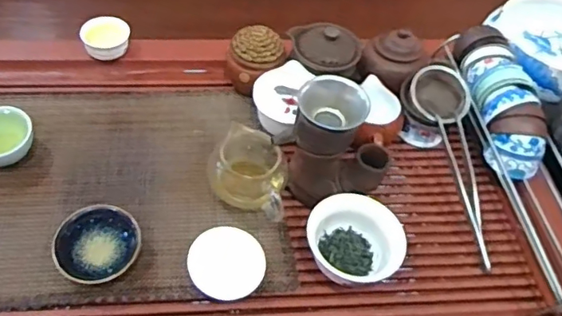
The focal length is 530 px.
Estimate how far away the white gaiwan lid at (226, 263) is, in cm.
53.4
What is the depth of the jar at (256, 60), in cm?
67.8
